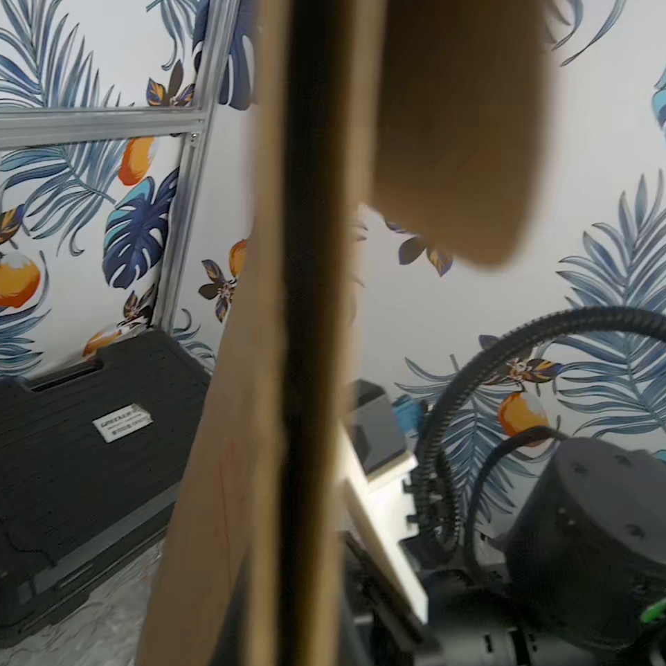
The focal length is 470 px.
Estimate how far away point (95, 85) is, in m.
0.60
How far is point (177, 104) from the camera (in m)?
0.78
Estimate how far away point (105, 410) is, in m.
0.62
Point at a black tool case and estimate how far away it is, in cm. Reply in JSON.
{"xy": [50, 502], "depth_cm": 49.7}
